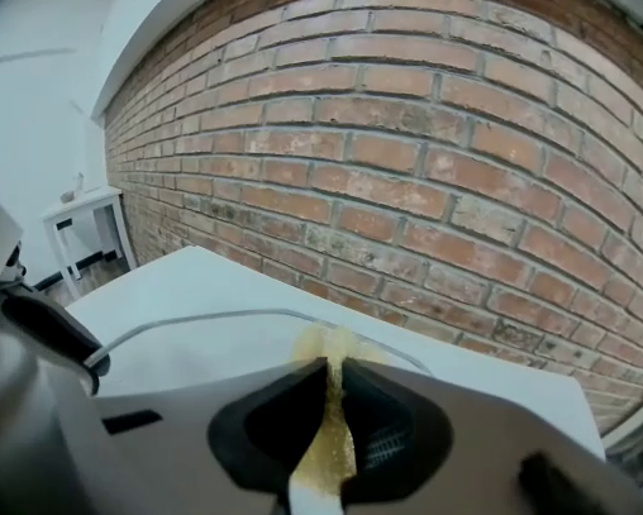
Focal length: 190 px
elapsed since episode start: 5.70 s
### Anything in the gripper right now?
Yes, a yellowish, see-through-looking item is between the black fingers.

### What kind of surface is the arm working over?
A plain white tabletop.

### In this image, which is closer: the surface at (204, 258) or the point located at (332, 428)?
the point located at (332, 428)

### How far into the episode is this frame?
5.70 s

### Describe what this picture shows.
A wide-angle wrist view of black gripper fingers pinching a yellowish, translucent-looking item over a white table, with a brick wall behind and a small white table off to the left.

